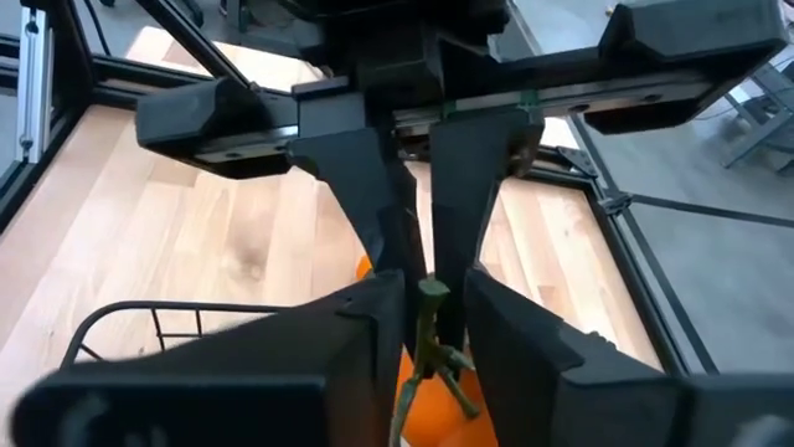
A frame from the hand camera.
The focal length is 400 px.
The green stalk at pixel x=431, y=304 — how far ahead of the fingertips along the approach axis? About 0.4 inches
